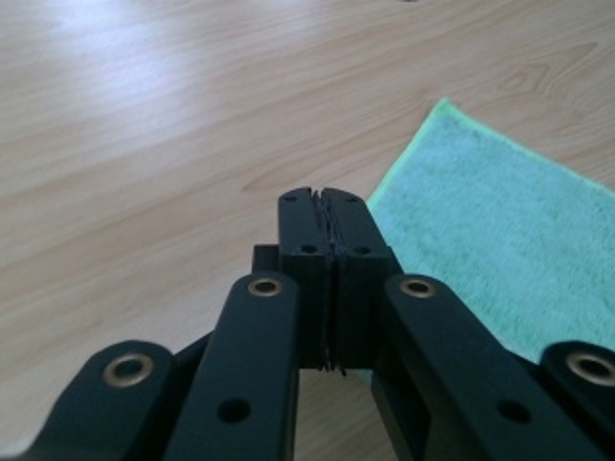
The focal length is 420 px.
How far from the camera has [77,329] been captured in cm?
15.0

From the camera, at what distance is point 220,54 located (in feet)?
0.844

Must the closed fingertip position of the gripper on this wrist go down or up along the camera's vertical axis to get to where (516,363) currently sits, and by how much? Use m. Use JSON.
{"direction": "down", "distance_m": 0.017}

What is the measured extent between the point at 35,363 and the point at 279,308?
0.385 ft

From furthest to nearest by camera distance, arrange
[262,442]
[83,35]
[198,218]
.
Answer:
1. [83,35]
2. [198,218]
3. [262,442]

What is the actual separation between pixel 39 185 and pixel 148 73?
3.67 inches

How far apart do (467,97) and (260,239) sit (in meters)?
0.177

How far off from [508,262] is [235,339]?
0.172 m

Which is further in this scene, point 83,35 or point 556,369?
point 83,35

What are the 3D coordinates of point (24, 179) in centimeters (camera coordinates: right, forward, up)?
(-12.9, 18.3, 2.3)

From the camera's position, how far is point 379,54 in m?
0.284

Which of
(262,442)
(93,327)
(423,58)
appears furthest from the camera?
(423,58)

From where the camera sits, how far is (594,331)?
186 mm

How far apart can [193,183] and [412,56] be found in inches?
7.26

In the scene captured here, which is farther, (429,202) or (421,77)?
(421,77)

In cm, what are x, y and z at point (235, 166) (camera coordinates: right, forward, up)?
(-3.6, 20.7, 3.2)

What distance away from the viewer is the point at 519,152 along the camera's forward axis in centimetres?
24.8

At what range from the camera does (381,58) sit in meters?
0.283

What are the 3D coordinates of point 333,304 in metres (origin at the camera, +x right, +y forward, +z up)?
(0.006, 0.092, -0.016)

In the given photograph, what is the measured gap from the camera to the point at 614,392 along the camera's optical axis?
2.32 inches

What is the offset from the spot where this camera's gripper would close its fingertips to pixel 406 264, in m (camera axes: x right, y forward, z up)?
(0.039, 0.078, -0.013)

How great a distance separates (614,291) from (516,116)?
122mm

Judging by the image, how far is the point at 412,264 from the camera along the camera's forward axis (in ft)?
0.626

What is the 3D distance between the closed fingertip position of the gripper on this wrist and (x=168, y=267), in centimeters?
8.6

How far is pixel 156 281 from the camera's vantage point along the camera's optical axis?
16.6 centimetres

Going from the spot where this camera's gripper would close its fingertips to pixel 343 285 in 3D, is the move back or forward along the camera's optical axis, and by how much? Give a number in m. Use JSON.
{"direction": "back", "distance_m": 0.023}

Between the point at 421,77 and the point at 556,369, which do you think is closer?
the point at 556,369
